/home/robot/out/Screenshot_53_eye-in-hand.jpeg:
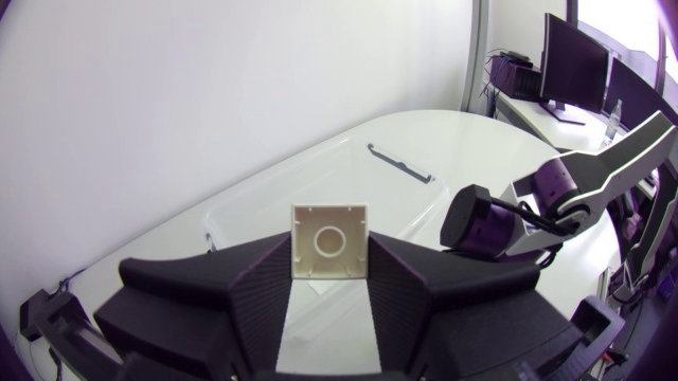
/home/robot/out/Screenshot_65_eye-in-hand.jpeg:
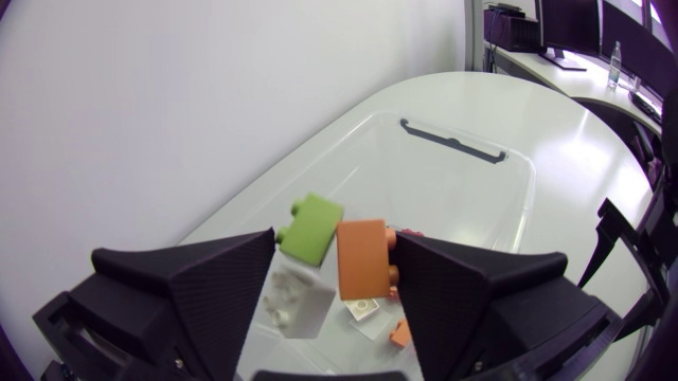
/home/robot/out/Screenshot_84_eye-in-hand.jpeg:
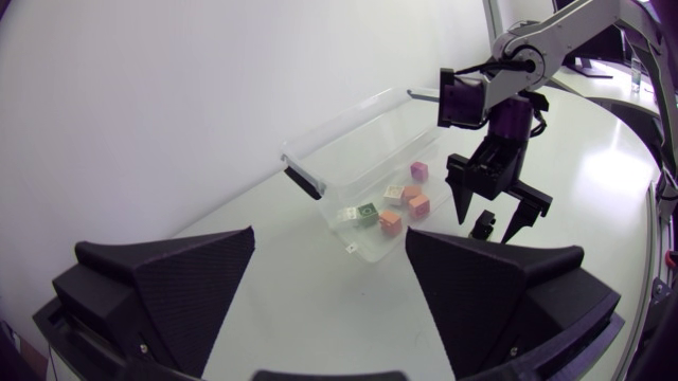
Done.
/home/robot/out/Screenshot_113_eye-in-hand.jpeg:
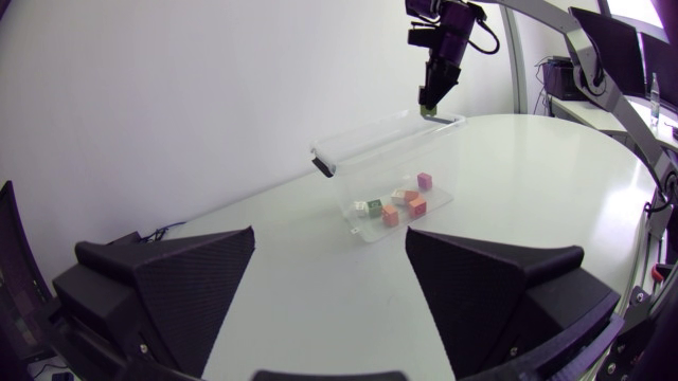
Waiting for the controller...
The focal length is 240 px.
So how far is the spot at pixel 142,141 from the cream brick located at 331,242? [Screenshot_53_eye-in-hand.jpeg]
They're about 51.2 cm apart.
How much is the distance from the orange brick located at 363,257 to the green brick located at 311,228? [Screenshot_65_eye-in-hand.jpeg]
~2.5 cm
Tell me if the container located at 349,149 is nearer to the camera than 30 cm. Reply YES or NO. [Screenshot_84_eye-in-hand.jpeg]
NO
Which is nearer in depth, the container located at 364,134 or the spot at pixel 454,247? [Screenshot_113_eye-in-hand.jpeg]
The spot at pixel 454,247 sits closer.
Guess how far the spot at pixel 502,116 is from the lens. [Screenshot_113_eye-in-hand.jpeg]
Estimated at 85.5 cm.
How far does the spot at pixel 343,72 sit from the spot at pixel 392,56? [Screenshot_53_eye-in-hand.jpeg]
~23.9 cm
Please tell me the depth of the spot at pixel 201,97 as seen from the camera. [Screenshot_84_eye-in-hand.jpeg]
51.8 cm or so.
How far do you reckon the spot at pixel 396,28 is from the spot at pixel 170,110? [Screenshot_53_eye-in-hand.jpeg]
75.4 cm or so.
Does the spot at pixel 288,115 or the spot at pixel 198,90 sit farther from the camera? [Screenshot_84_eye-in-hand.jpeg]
The spot at pixel 288,115 lies farther out.
